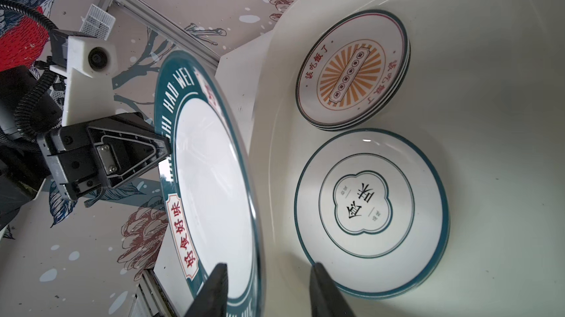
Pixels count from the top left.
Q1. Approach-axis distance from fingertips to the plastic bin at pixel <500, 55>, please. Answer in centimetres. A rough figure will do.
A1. Approximately 18 cm.

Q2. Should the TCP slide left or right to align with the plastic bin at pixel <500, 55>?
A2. The plastic bin at pixel <500, 55>? right.

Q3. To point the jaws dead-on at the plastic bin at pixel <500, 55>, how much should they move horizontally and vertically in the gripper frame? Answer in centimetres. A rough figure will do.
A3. It's 24 cm to the right and 6 cm up.

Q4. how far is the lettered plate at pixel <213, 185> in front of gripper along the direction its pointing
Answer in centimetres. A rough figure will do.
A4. 7 cm in the pointing direction.

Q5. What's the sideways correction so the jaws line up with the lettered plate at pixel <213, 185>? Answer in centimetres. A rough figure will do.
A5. That's 4 cm to the left.

